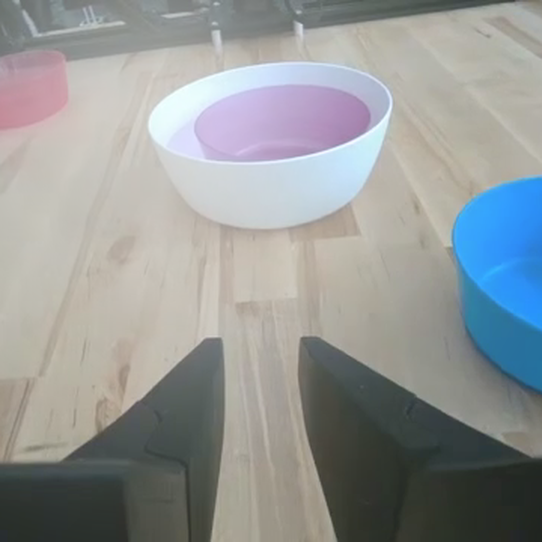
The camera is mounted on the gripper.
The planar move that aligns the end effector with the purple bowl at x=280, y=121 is forty-two millimetres right and thirty-two millimetres up.
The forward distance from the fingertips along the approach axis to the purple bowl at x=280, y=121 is three hundred seventeen millimetres.
